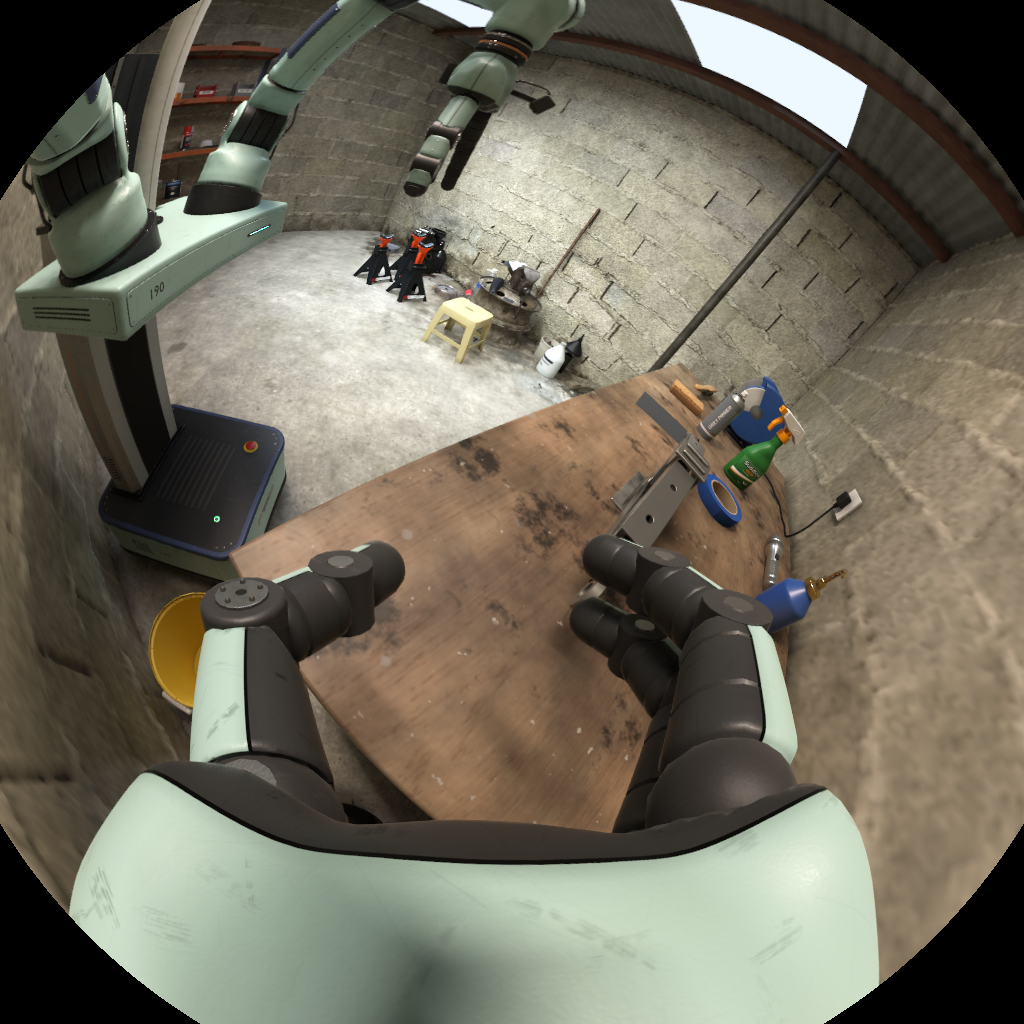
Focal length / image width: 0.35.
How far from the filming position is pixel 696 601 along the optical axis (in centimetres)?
9.5

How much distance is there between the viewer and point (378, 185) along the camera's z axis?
99.90 inches

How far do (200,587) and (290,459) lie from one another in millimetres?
608

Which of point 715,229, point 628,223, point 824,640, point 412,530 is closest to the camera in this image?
point 412,530

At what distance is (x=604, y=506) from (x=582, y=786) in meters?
0.327

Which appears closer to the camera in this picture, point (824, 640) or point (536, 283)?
point (824, 640)

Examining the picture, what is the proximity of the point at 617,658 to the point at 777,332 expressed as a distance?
8.313 ft

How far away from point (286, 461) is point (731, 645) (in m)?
1.489

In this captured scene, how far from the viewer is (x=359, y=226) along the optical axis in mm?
2871

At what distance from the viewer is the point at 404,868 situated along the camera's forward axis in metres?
0.018

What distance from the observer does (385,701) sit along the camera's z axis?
0.220 metres

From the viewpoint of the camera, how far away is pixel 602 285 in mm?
2225

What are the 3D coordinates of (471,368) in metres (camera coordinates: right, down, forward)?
(-0.253, -0.895, 2.124)

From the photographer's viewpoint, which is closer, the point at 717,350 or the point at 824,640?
the point at 824,640

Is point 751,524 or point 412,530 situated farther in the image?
point 751,524

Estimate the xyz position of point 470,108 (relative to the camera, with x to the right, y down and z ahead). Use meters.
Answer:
(-0.041, -0.397, 0.192)

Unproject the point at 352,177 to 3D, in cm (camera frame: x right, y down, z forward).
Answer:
(-159.7, -334.9, 225.1)

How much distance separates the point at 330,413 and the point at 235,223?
114.2cm

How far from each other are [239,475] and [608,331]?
2472 millimetres

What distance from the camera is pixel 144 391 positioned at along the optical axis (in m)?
0.537

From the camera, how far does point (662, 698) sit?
0.100m

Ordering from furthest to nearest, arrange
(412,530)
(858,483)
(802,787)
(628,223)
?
(628,223), (858,483), (412,530), (802,787)

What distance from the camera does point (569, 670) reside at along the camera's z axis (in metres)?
0.300
